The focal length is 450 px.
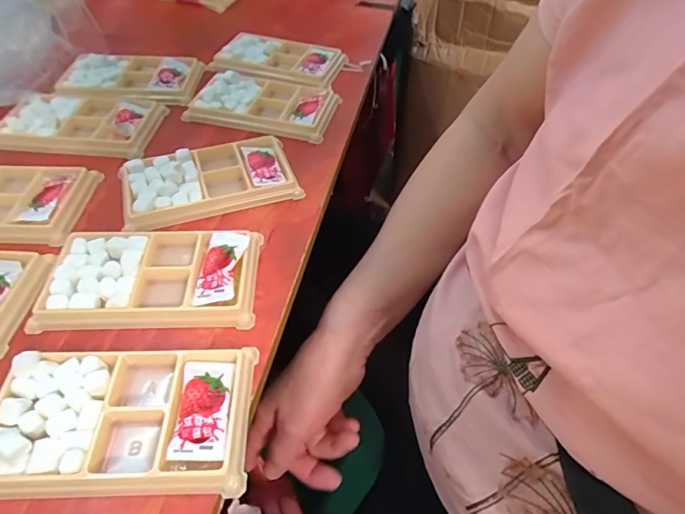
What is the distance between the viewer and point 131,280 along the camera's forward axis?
296mm

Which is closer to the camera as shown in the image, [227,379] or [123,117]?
[227,379]

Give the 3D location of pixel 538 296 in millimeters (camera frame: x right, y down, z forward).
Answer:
(86, 17, 197)

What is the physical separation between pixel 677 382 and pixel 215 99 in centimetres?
41.2

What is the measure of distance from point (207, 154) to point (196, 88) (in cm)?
11.7

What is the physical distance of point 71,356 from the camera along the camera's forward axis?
0.256 m

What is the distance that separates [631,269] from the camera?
16.9 cm

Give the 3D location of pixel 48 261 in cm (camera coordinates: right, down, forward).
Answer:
(-20.2, 0.3, 30.7)

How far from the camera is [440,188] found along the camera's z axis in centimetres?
34.9

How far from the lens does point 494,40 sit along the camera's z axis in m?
0.644

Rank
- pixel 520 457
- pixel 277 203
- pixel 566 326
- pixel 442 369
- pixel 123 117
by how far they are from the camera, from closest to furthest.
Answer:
pixel 566 326, pixel 520 457, pixel 442 369, pixel 277 203, pixel 123 117

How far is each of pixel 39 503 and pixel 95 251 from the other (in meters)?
0.155

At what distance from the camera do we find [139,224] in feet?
1.087

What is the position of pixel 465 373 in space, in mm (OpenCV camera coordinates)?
(71, 67, 260)

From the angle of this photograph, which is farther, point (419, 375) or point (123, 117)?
point (123, 117)

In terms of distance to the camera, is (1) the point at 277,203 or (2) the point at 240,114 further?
(2) the point at 240,114

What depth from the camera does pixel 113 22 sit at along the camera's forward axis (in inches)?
24.60

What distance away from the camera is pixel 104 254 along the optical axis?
30.8 centimetres

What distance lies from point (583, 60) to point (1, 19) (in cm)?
58.2

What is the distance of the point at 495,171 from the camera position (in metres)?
0.348

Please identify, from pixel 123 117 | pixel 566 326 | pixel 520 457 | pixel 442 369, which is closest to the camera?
pixel 566 326

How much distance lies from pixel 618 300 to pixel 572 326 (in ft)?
0.065

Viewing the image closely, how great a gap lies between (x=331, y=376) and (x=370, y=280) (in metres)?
0.078
